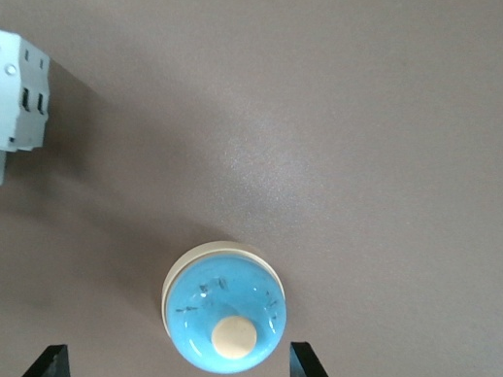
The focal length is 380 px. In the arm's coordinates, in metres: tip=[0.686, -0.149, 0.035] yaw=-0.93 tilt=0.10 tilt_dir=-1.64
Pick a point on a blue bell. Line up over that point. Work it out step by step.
Blue bell: at (226, 308)
Spot straight below the gripper: (178, 337)
Offset right in the picture ≈ 0.022 m
Offset up in the picture ≈ 0.017 m
Picture right, in the arm's axes = (cos(yaw), sin(yaw)) = (cos(-0.93), sin(-0.93)) = (0.598, -0.802)
Picture up, in the arm's axes = (-sin(yaw), cos(yaw)) = (0.802, 0.598)
Move = offset right · picture right + offset up · picture up = 0.022 · (0.598, -0.802) + 0.017 · (0.802, 0.598) = (0.027, -0.007) m
Target = tip + move = (0.686, -0.149) + (0.027, -0.007) = (0.713, -0.156) m
Distance to move = √(0.027² + (-0.007)²) = 0.028 m
Lined up before the move (within 0.02 m)? 0.028 ≥ 0.02, so no
